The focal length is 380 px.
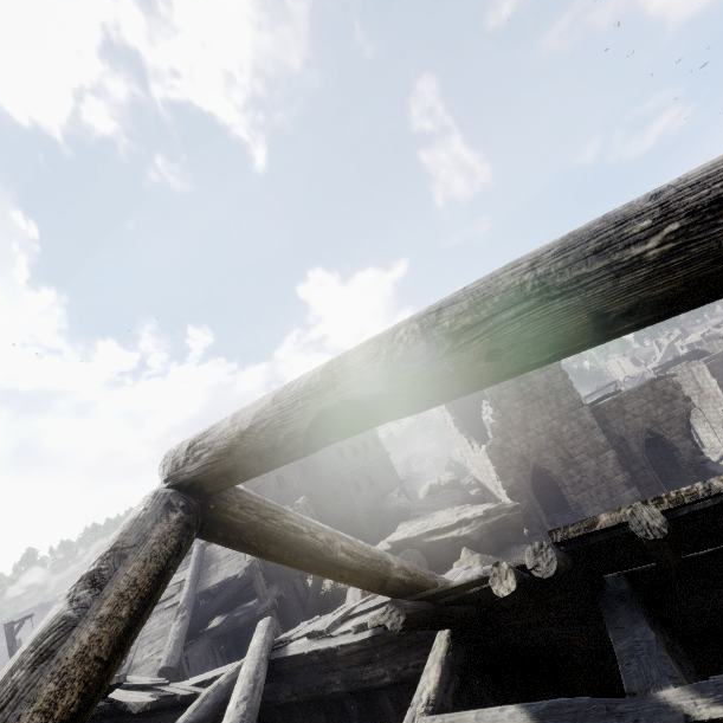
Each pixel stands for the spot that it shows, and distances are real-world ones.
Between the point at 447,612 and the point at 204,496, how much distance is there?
11.9 ft

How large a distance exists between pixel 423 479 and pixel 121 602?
74.7 m

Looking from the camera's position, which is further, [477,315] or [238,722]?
[238,722]

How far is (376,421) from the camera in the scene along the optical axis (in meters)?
2.02

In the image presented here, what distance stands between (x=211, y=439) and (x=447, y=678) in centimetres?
422

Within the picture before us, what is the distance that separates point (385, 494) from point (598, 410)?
16922mm

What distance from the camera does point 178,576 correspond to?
16.0 m

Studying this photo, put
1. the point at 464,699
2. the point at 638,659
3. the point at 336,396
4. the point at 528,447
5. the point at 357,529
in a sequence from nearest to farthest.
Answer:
1. the point at 336,396
2. the point at 638,659
3. the point at 464,699
4. the point at 528,447
5. the point at 357,529

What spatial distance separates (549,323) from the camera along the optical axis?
1423 mm

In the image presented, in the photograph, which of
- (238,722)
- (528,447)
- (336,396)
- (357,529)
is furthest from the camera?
(357,529)

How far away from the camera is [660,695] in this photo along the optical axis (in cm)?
293

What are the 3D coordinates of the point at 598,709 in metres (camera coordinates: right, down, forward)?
(1.90, 2.79, 3.03)

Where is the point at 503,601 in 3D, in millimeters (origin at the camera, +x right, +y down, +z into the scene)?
(2041, 3465, 5444)

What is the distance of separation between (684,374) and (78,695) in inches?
1549

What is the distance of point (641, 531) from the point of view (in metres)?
3.20

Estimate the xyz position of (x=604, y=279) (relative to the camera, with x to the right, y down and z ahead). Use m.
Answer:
(0.85, -0.28, 1.33)

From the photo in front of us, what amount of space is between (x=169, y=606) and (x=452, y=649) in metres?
14.2

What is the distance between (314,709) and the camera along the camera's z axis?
6.81m

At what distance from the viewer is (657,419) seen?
2107cm

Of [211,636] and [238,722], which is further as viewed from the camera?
[211,636]

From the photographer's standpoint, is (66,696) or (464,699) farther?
(464,699)

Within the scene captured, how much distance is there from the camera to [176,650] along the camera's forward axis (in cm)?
1223

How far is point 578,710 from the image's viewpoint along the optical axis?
10.2 feet
